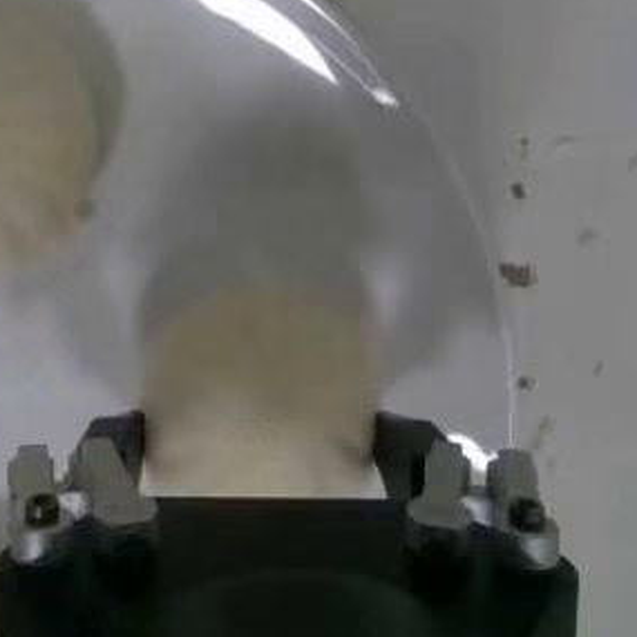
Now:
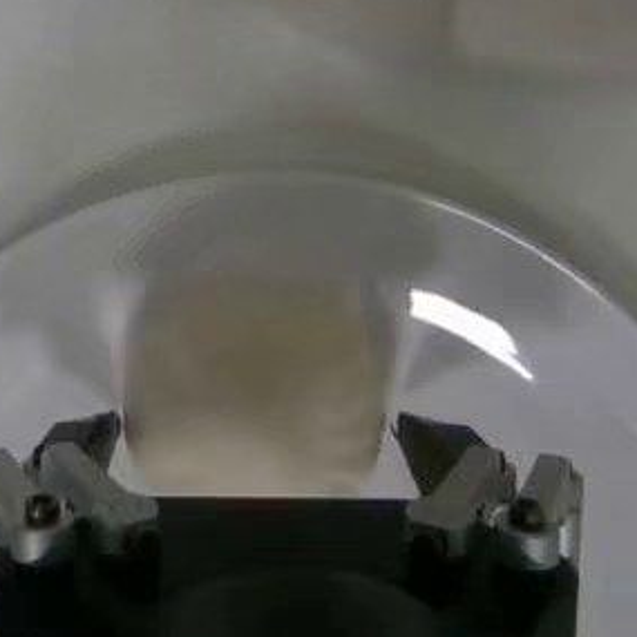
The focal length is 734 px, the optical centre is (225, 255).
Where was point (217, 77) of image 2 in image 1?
out of view
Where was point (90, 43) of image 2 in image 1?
out of view
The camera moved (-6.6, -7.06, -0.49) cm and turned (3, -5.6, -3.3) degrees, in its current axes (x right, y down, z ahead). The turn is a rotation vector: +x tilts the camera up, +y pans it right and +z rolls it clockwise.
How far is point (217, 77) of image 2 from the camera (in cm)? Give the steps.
In image 1: out of view, so can't triangulate
Depth: about 24.6 cm
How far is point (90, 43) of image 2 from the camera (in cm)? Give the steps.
In image 1: out of view, so can't triangulate
Depth: about 24.4 cm
